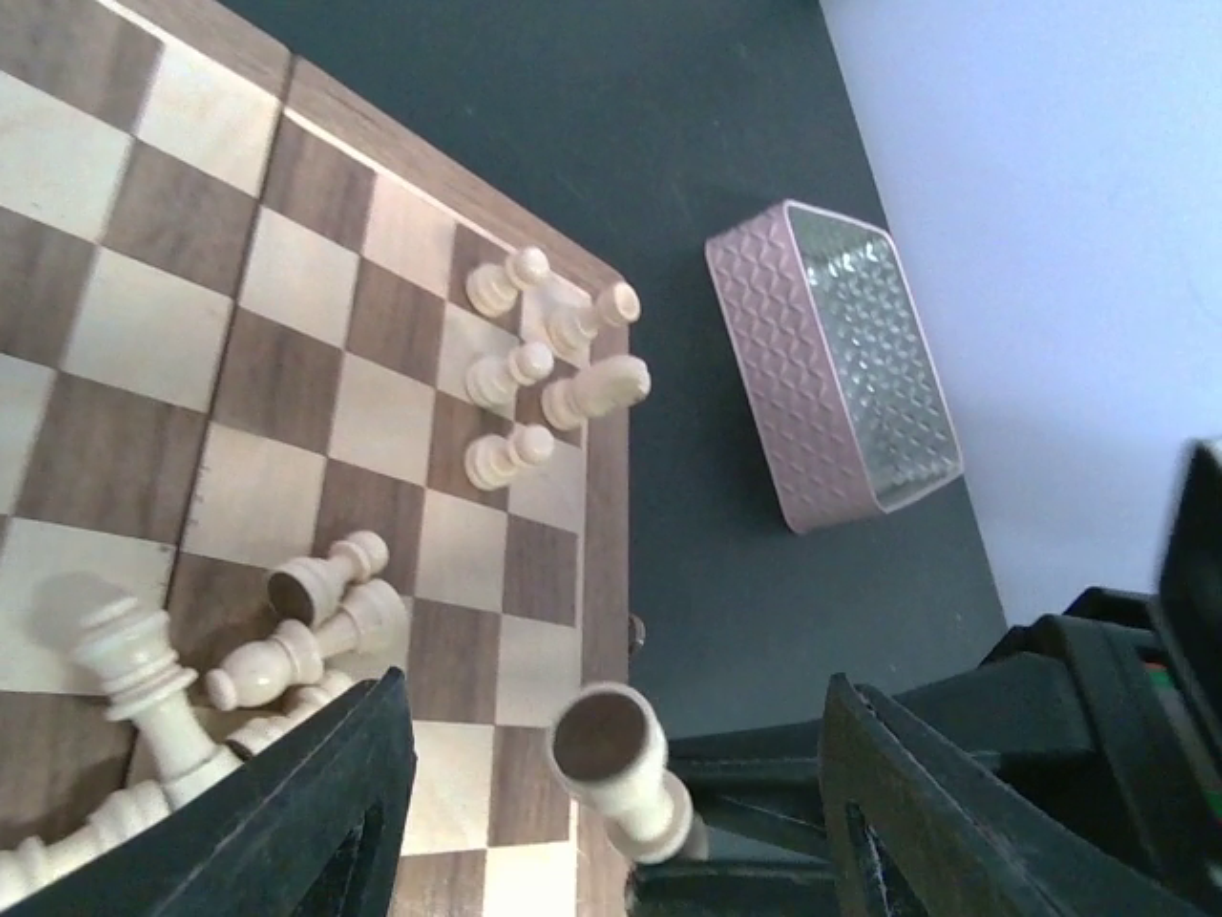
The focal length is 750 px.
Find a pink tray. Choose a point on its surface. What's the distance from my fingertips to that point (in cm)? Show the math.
Where the fingertips would meet: pixel (618, 722), depth ≈ 9.6 cm
Pink tray: pixel (888, 430), depth ≈ 52.7 cm
Ahead = object depth − fingertip depth = 52.7 − 9.6 = 43.1 cm
Right of the fingertips ≈ 19.3 cm
Down from the fingertips ≈ -5.6 cm
Total distance = √(ahead² + right² + down²) = √(43.1² + 19.3² + (-5.6)²) = 47.6 cm
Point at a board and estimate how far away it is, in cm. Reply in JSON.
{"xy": [243, 333], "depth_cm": 17.9}
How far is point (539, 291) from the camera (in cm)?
26.4
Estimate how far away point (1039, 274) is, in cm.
65.5
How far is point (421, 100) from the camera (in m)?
0.280
